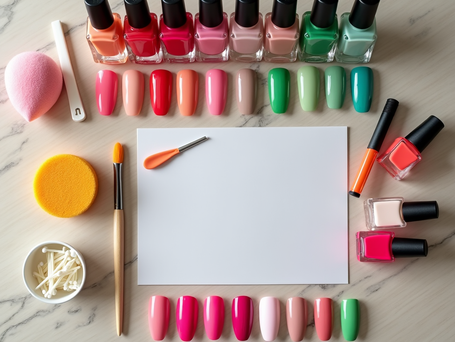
the blank white paper seen at [243, 207] width (real):
0.206 metres
object width the nail polish bottle seen at [397, 212]:
0.029 metres
object length the nail polish bottle seen at [397, 212]:
0.070 metres
width of the teardrop beauty blender seen at [33, 83]:
0.055 metres
